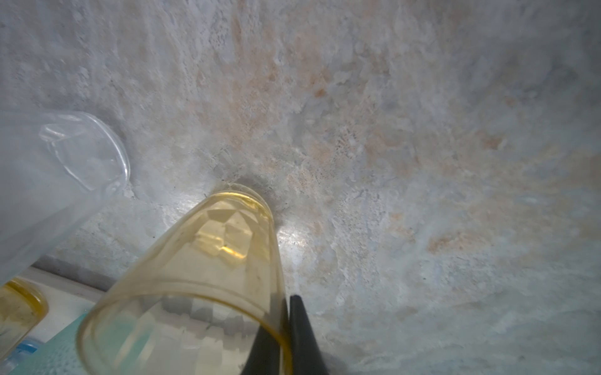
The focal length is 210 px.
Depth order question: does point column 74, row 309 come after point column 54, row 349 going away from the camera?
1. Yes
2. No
1.
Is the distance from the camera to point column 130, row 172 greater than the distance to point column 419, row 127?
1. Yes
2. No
1.
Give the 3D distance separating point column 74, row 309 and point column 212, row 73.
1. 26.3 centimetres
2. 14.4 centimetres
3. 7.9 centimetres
1.
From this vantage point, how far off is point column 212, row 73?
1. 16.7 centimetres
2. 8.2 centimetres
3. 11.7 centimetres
3.
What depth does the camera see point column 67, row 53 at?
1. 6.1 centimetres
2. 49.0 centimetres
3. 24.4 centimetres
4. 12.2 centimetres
4.
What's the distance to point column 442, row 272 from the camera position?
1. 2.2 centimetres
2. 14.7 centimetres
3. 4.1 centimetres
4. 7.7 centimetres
2.
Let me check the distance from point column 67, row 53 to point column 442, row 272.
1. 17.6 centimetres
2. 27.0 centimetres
2.
